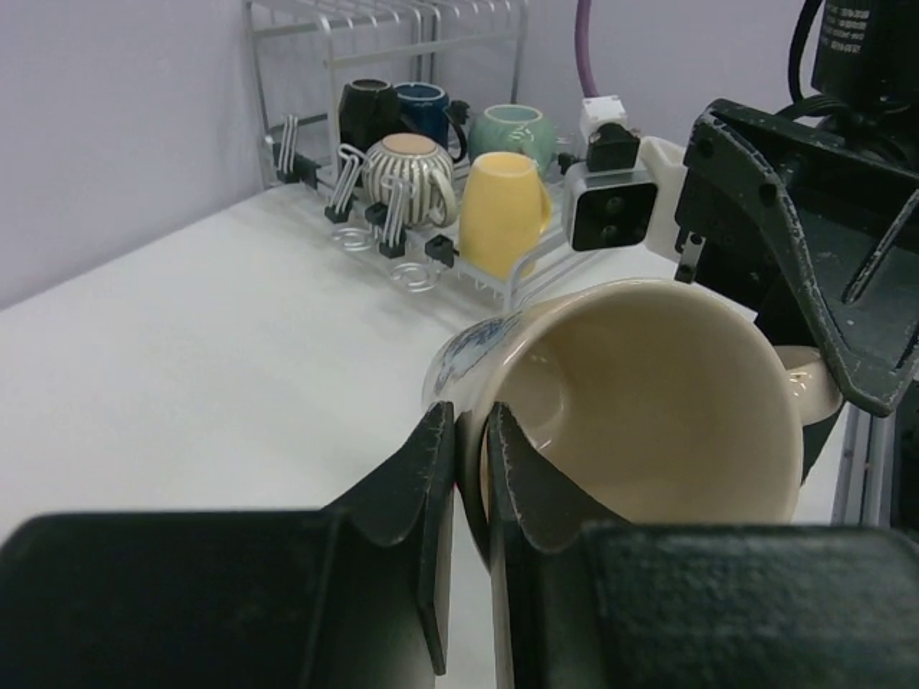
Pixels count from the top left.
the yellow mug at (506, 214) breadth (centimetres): 8
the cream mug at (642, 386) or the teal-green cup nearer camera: cream mug
